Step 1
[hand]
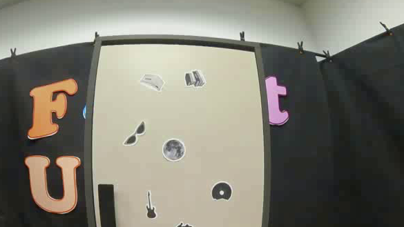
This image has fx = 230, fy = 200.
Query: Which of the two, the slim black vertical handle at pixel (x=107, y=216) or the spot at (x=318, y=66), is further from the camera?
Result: spot at (x=318, y=66)
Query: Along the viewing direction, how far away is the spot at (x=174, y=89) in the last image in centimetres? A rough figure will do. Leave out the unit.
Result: 33
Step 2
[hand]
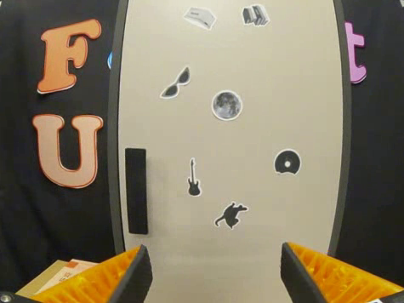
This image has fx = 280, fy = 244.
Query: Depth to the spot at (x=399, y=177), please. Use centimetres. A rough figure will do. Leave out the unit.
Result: 87
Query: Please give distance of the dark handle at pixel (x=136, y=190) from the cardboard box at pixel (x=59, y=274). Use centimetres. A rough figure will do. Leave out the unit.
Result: 48
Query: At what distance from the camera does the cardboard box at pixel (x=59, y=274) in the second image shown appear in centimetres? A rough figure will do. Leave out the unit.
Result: 56
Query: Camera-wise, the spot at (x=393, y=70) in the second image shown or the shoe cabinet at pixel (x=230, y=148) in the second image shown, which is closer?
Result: shoe cabinet at pixel (x=230, y=148) in the second image shown
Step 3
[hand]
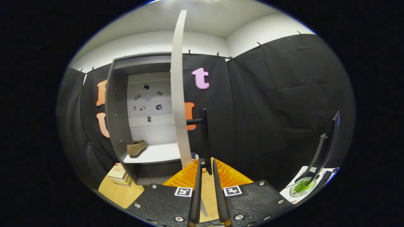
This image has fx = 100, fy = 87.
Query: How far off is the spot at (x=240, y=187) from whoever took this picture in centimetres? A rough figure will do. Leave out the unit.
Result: 6
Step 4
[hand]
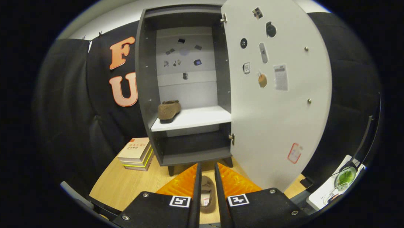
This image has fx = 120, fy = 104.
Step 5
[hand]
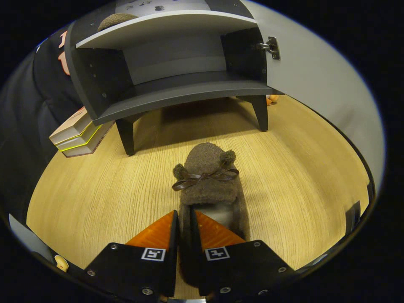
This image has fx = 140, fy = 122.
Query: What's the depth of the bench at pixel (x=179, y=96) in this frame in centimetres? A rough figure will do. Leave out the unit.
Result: 18
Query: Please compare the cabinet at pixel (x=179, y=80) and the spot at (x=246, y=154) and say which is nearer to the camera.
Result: spot at (x=246, y=154)
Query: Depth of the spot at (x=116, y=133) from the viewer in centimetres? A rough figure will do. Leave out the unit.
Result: 34
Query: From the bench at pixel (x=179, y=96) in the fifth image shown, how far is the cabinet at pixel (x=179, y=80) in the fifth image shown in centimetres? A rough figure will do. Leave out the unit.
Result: 15
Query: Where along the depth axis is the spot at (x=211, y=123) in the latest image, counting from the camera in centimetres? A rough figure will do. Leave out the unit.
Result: 31
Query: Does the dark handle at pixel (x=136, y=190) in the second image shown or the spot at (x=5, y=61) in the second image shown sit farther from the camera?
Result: spot at (x=5, y=61) in the second image shown
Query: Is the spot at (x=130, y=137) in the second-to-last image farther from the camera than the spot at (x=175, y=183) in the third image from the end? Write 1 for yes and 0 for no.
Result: 1
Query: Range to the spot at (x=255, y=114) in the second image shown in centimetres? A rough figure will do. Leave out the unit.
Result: 31
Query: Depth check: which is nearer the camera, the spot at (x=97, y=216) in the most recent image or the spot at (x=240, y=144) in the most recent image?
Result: spot at (x=97, y=216) in the most recent image
